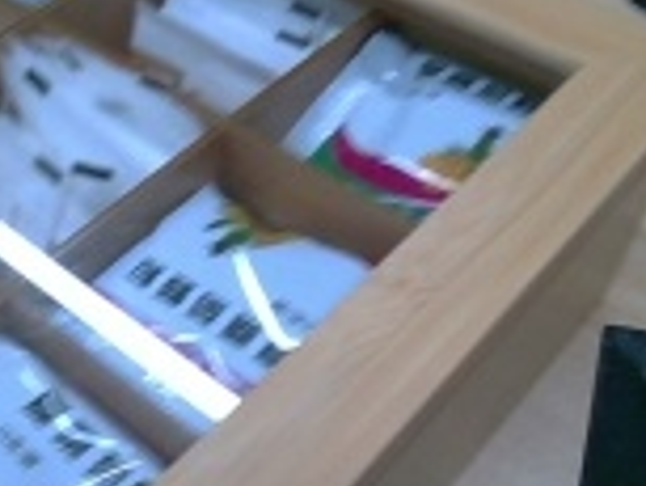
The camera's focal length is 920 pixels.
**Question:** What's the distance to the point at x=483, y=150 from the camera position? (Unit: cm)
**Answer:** 22.6

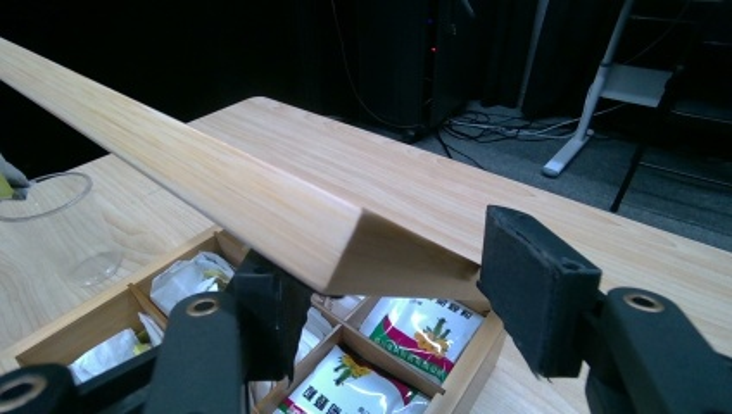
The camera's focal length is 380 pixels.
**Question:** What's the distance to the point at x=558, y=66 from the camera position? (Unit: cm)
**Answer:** 195.1

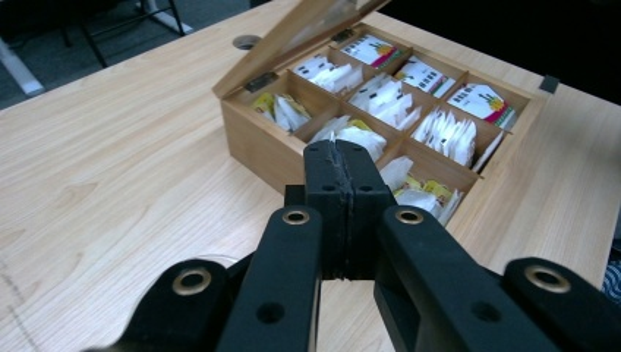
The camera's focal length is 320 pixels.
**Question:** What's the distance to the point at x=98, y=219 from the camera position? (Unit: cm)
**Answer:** 28.9

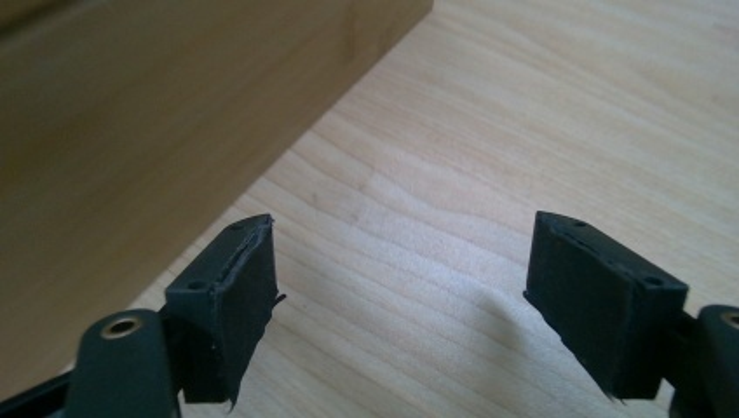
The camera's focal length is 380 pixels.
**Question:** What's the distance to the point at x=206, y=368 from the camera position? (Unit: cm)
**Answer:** 6.3

